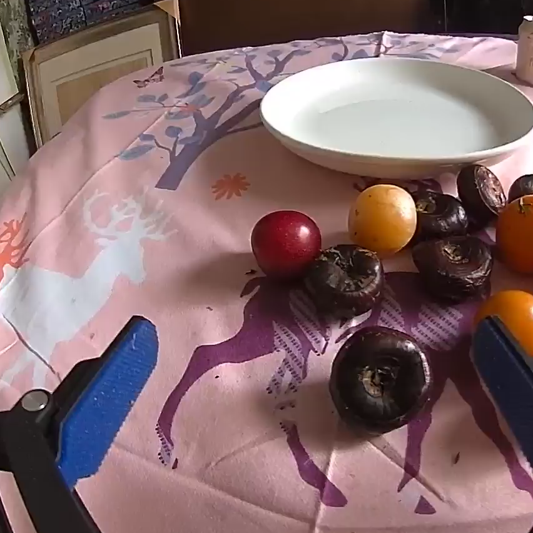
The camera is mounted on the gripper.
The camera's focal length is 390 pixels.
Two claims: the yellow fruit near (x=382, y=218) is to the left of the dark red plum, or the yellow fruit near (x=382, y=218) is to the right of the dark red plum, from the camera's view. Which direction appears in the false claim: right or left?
left
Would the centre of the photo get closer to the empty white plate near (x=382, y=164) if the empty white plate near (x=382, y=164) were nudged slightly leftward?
yes
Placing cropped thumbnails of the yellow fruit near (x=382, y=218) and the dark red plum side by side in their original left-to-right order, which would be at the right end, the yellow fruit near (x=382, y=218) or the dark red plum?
the yellow fruit
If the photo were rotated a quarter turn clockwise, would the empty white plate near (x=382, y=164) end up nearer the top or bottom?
bottom
